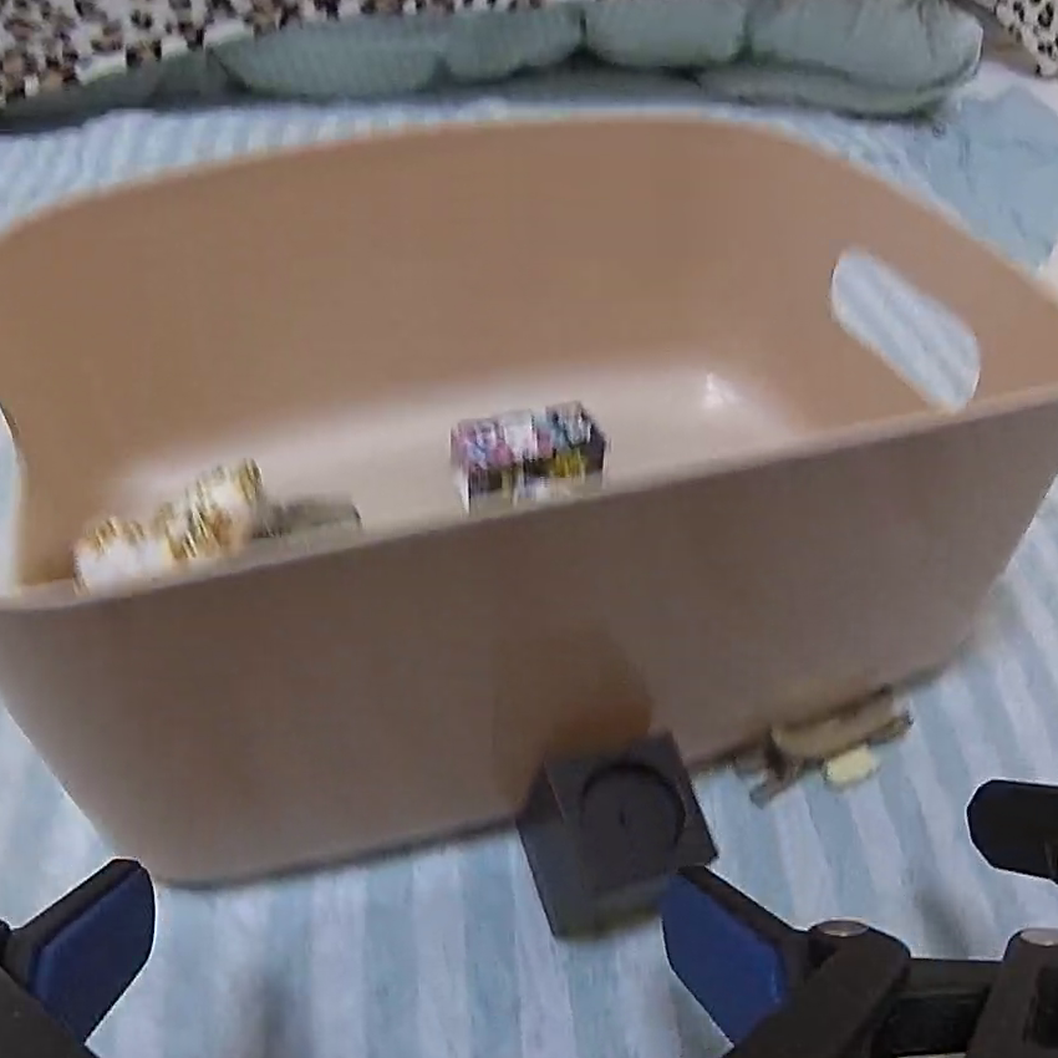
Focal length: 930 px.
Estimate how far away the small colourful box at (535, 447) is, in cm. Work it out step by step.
Actual span ≈ 5.3 cm
Endpoints: (454, 468), (602, 431)
Span in pixels = sqrt((602 - 454)^2 + (468 - 431)^2) = 153 px
Distance from the camera = focal length * actual span / span in pixels = 930 * 5.3 / 153 = 32.2 cm
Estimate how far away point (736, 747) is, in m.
0.240
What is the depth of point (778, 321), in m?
0.329
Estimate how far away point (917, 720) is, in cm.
25.6
